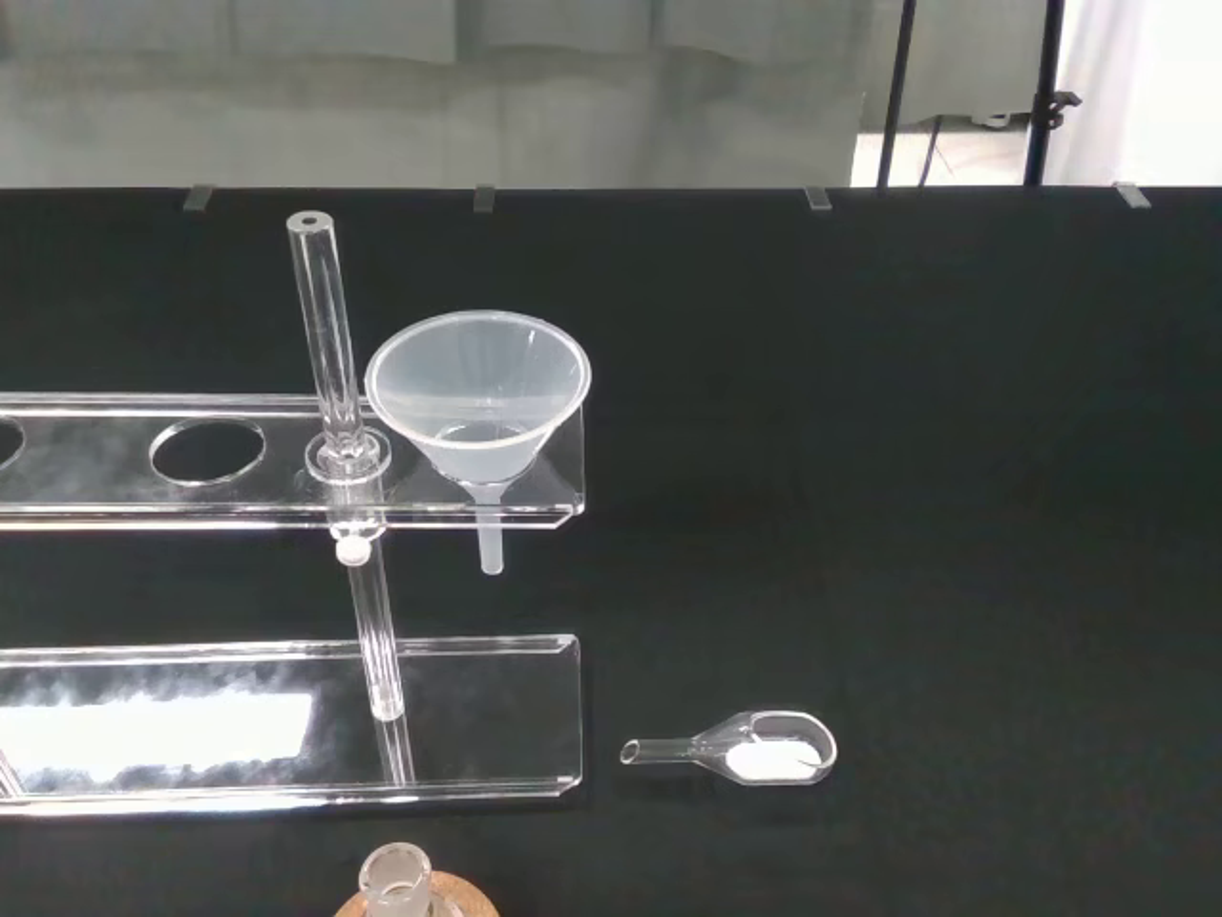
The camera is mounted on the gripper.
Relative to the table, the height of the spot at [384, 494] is 17.7 cm.
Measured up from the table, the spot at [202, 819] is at 0.0 cm.
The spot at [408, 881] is 7.5 cm above the table.
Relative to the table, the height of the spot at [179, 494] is 17.7 cm.
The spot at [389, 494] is 17.7 cm above the table.
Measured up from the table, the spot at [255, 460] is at 17.2 cm.
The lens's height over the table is 49.3 cm.
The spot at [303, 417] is 18.3 cm above the table.
